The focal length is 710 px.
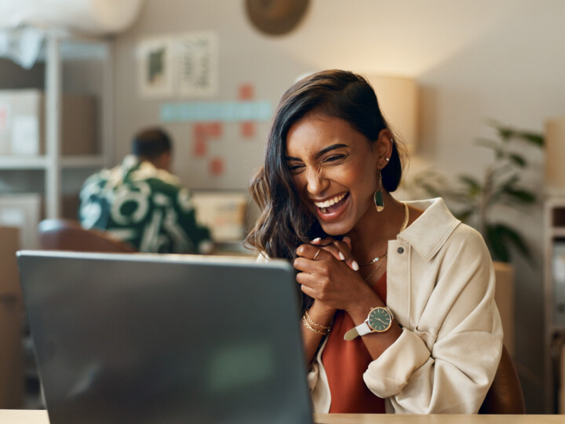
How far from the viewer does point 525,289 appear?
343 centimetres

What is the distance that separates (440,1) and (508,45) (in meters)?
0.39

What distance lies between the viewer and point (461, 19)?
3.45 m

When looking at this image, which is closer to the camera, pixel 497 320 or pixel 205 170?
pixel 497 320

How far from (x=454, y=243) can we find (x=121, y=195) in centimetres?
204

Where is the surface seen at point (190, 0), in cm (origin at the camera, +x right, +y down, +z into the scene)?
(-51, -116, 392)

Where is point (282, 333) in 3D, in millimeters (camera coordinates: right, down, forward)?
(0, 108, 635)

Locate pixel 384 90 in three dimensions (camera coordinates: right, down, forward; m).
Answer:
(0.46, -0.55, 3.22)

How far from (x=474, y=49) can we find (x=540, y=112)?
435mm

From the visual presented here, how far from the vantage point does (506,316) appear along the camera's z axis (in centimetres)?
252

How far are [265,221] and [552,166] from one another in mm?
2030

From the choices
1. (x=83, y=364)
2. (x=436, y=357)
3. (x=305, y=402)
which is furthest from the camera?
(x=436, y=357)

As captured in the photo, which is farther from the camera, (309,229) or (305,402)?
(309,229)

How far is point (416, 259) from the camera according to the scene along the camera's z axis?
4.09 feet

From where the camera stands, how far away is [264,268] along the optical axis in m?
0.62

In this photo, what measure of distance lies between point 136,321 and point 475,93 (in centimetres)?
301

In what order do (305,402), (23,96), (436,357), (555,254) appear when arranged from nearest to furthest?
(305,402) < (436,357) < (555,254) < (23,96)

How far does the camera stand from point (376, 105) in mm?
1248

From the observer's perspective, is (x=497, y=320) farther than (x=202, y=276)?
Yes

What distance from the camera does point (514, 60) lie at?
133 inches

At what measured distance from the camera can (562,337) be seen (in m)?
3.00

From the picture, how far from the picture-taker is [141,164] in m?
3.33

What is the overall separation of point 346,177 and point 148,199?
6.47 ft
